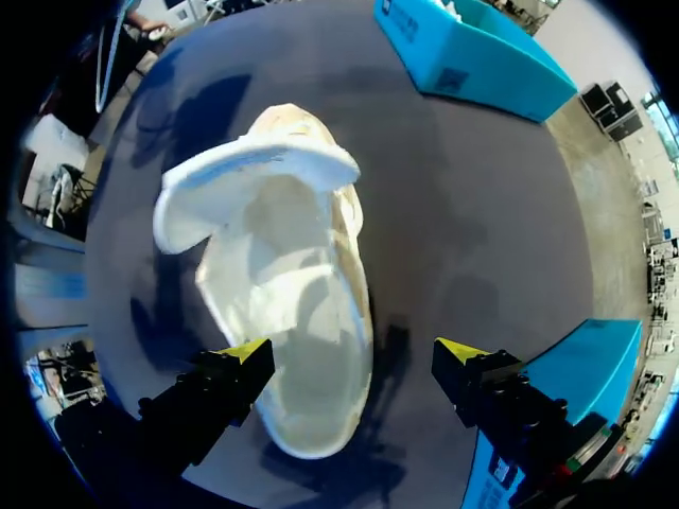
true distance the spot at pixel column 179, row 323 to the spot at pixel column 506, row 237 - 41 cm
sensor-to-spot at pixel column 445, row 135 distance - 24 cm
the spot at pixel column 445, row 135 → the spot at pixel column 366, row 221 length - 17 cm
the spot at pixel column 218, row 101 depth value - 23 cm
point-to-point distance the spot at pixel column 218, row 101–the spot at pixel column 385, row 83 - 25 cm
